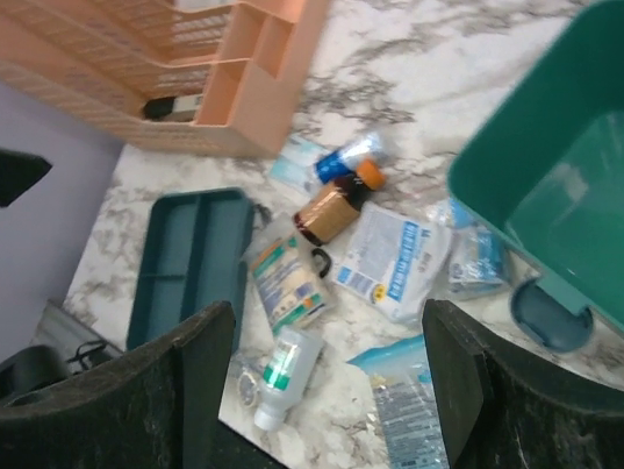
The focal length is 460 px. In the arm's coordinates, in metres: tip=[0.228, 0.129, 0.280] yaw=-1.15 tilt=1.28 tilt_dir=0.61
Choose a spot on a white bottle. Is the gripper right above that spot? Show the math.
White bottle: at (286, 374)
Spot straight below the gripper: (517, 368)
Gap right in the image ≈ -0.204 m
Gap up in the image ≈ 0.005 m
Image right, in the arm's axes = (cos(yaw), sin(yaw)) = (cos(-1.15), sin(-1.15)) = (0.408, -0.913)
Image up, in the arm's axes = (-sin(yaw), cos(yaw)) = (0.913, 0.408)
Move = gap right × image right + gap up × image up = -0.204 × (0.408, -0.913) + 0.005 × (0.913, 0.408) = (-0.079, 0.188) m
Target = tip + move = (0.228, 0.129) + (-0.079, 0.188) = (0.149, 0.317) m
Distance to move = √((-0.079)² + 0.188²) = 0.204 m
Lined up (within 0.02 m)? 0.204 ≥ 0.02, so no
